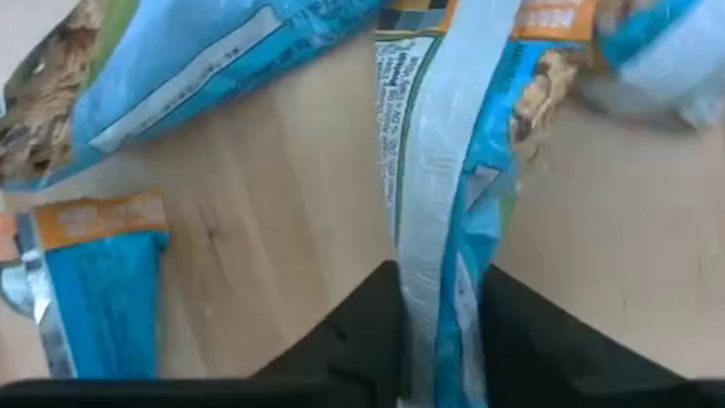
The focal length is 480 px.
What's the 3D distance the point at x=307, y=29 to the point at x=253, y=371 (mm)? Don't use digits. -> eighty-three millimetres
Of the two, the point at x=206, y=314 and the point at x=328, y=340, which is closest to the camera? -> the point at x=328, y=340
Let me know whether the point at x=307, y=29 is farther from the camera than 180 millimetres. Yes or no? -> no
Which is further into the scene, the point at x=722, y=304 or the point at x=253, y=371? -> the point at x=253, y=371
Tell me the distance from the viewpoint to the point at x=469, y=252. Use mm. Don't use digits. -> eighty-one millimetres
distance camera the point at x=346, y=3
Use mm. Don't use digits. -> ninety-four millimetres
